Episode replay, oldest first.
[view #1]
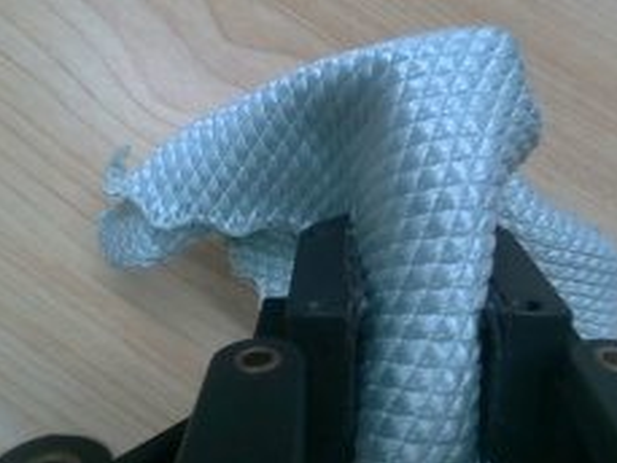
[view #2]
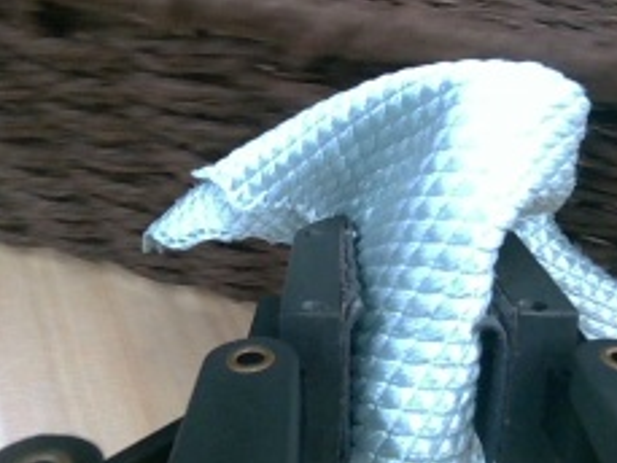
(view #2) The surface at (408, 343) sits 0.08m from the camera.
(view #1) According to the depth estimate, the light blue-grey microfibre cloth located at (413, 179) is 0.08m from the camera.
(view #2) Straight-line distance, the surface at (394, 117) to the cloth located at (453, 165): 0.01m.
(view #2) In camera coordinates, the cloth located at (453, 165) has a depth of 0.08m.
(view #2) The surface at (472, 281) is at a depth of 0.08m.
